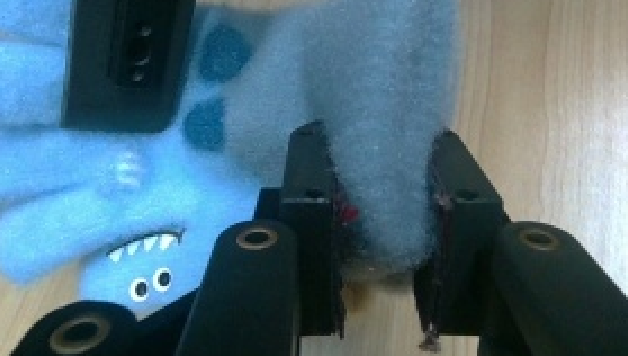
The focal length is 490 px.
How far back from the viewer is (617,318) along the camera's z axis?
56 millimetres

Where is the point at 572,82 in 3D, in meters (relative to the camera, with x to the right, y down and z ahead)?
(0.093, -0.035, 0.172)

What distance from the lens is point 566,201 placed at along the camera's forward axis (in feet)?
0.526

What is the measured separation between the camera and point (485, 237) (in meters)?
0.075

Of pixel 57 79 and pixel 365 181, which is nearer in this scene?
pixel 365 181

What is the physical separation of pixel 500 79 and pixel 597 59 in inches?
1.34

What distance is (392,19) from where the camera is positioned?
0.088m

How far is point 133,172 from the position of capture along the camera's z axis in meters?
0.128

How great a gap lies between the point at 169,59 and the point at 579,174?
0.136 m

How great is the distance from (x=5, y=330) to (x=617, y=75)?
0.260m

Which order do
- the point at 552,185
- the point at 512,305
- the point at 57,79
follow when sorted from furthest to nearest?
the point at 552,185 → the point at 57,79 → the point at 512,305

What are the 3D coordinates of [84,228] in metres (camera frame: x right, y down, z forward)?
(-0.061, 0.013, 0.132)

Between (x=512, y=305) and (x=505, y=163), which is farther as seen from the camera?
(x=505, y=163)

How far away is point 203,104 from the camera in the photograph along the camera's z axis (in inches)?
4.30

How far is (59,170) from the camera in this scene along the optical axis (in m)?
0.128

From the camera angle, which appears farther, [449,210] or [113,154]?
[113,154]

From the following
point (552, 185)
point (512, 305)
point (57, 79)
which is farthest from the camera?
point (552, 185)

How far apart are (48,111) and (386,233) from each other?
0.302 ft

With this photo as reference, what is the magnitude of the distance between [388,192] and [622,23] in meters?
0.150

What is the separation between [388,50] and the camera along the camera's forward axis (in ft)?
0.284

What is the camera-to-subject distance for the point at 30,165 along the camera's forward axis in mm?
125

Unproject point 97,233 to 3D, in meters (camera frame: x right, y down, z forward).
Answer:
(-0.058, 0.015, 0.133)

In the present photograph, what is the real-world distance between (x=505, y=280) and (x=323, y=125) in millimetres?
42
